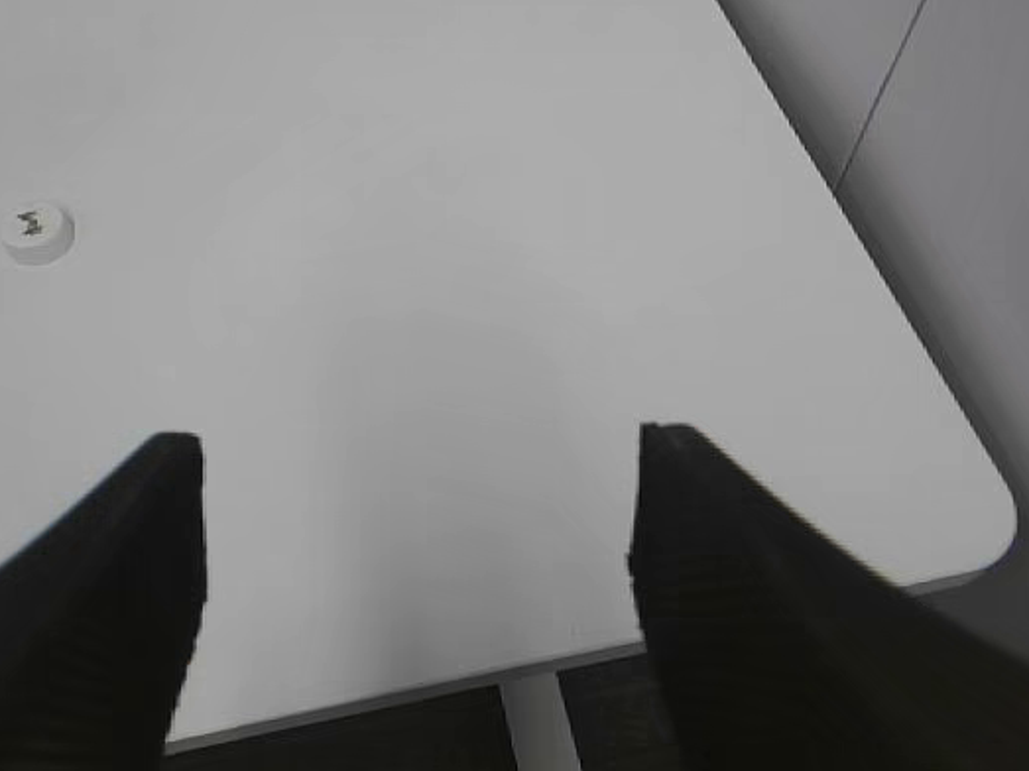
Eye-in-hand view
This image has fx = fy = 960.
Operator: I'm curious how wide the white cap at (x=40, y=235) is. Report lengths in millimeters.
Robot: 31 millimeters
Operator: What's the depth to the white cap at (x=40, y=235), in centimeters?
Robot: 43.2 centimeters
